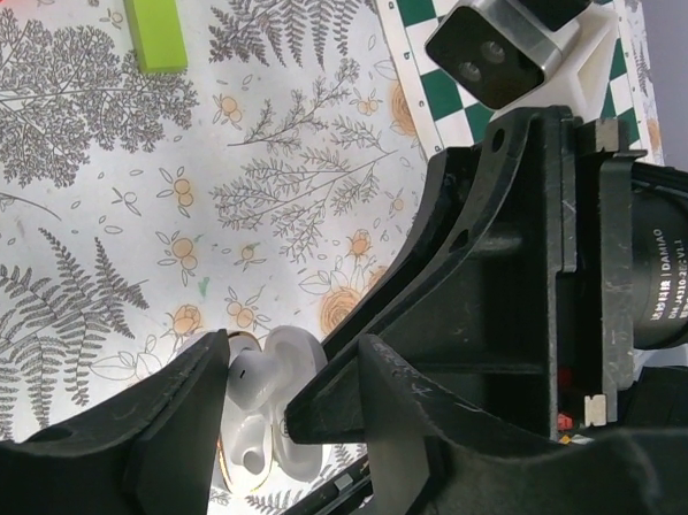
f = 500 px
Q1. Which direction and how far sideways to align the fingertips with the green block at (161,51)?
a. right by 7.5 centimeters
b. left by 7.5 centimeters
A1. b

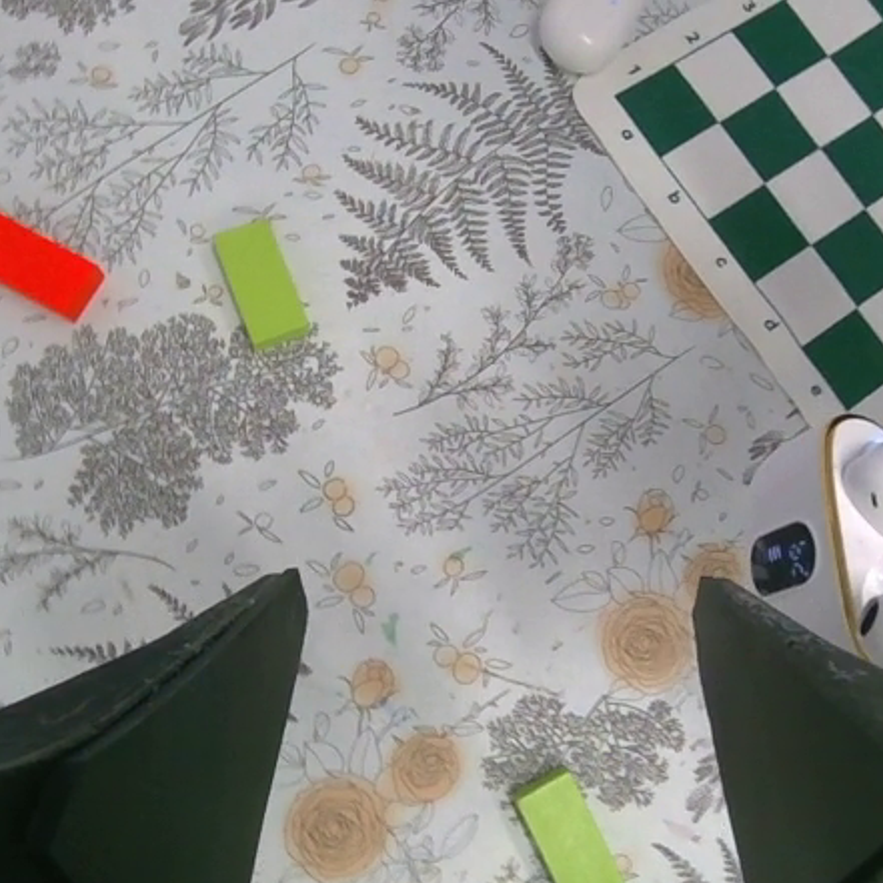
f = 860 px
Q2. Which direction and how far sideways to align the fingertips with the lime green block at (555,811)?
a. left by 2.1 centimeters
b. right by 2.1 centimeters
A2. b

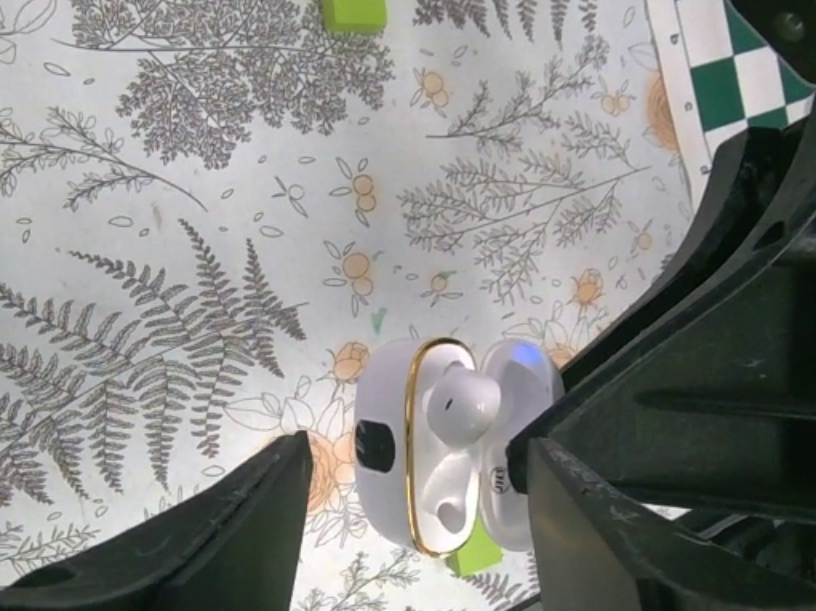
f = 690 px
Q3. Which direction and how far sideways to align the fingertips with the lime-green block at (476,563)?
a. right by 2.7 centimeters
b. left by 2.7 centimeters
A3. a

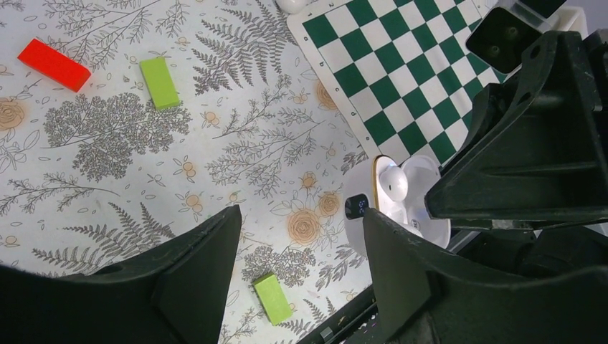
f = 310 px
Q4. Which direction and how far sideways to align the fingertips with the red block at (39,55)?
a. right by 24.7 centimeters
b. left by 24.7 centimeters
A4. b

